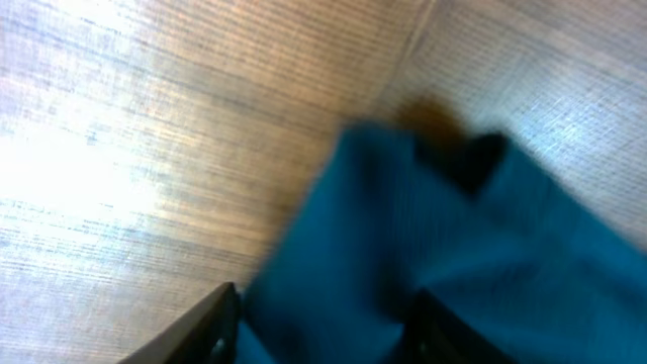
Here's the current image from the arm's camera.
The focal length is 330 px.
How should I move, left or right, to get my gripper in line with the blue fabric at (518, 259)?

Looks like right.

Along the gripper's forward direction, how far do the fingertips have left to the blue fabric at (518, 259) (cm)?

Estimated 2.8 cm.

